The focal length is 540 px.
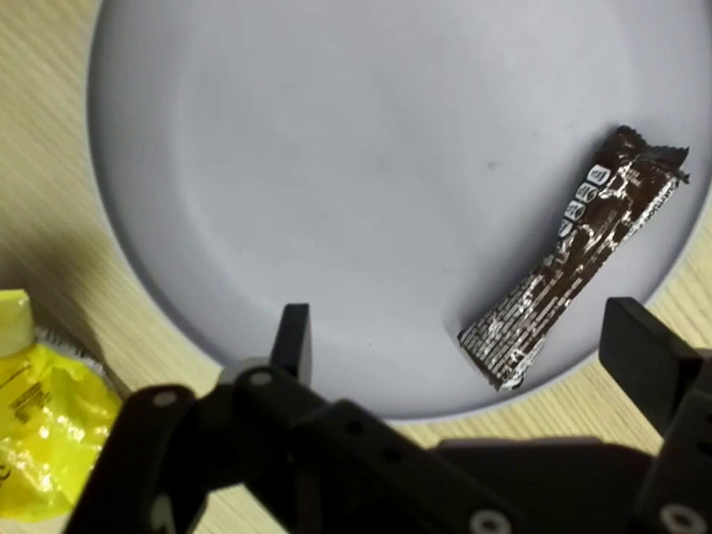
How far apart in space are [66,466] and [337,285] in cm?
16.6

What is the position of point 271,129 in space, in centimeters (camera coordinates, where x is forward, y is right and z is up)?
(24.5, -3.8, 6.2)

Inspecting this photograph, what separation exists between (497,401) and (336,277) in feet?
0.330

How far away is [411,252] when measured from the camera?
0.844 feet

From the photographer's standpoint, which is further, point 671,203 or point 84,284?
point 84,284

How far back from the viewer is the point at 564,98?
0.232 metres

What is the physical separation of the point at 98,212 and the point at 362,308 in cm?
13.9

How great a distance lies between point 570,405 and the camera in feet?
0.926

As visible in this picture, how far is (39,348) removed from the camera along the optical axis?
265 millimetres

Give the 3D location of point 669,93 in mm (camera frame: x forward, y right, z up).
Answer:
(226, 130, 72)

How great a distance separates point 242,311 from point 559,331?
0.506 feet

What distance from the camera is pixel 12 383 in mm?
257

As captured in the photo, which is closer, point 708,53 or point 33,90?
point 708,53

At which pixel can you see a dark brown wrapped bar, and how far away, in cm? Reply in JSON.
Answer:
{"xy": [579, 252], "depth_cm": 24.1}

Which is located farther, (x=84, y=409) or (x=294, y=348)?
(x=84, y=409)

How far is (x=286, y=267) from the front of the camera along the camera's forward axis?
0.863 ft

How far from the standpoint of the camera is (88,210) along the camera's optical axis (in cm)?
26.9

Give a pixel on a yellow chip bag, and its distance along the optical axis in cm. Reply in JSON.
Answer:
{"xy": [24, 400], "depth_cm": 26.2}

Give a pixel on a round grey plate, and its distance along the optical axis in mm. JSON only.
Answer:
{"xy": [336, 185], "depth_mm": 250}

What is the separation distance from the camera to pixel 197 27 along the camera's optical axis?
233mm
